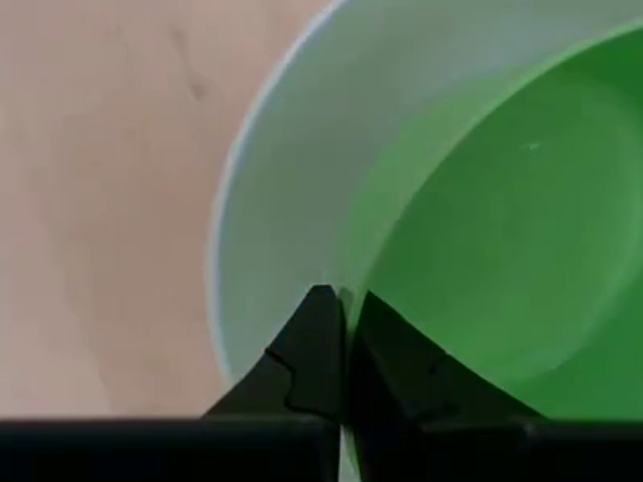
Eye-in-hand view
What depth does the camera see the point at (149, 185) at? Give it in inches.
about 6.5in
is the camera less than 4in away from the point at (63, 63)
no
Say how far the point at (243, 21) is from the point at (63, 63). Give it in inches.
about 2.3in
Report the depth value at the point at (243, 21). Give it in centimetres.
about 15.1cm
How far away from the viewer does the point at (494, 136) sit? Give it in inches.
about 5.5in
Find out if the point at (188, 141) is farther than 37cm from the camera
no
